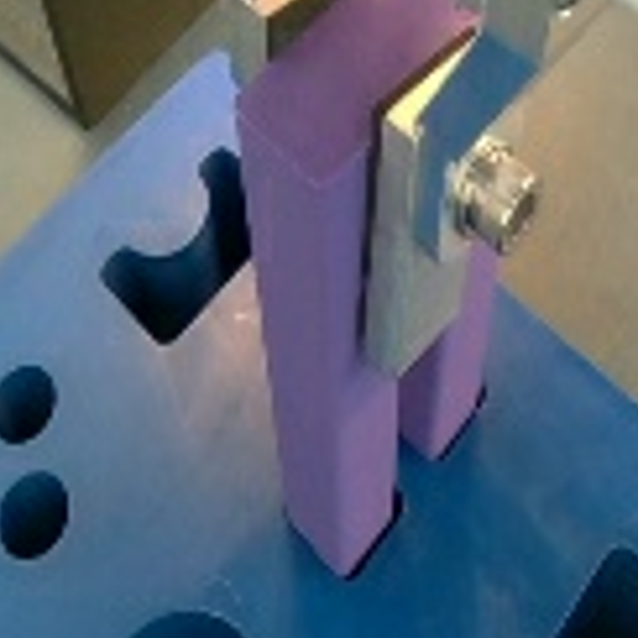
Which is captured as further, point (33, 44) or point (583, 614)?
point (33, 44)

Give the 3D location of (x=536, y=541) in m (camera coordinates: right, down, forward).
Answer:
(0.052, 0.040, 0.194)

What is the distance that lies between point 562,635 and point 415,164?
0.361 feet

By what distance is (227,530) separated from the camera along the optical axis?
0.655ft

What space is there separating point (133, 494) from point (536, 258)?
0.526ft

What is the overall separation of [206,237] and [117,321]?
0.113 feet

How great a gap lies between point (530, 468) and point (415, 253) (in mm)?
86

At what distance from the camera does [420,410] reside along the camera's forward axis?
0.20 metres

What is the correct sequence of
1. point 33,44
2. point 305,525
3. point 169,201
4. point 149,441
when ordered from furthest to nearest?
point 33,44 → point 169,201 → point 149,441 → point 305,525

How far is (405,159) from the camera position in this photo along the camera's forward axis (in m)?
0.12

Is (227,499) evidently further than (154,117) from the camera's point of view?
No

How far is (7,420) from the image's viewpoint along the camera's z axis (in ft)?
0.74

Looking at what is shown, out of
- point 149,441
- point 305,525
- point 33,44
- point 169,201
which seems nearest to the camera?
point 305,525

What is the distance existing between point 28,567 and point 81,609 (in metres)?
0.02

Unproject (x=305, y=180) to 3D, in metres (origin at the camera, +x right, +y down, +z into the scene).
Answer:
(-0.002, -0.015, 0.125)

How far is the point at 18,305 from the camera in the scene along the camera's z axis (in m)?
0.23

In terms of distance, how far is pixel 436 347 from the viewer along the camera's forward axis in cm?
18.1

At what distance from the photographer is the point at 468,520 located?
19.8 centimetres

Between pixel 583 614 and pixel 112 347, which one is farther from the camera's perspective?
pixel 112 347

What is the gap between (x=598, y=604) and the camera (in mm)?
211

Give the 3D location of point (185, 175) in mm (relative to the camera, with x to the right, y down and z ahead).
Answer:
(-41, -32, 253)

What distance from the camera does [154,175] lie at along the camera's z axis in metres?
0.25

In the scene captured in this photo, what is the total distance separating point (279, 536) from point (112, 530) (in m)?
0.04
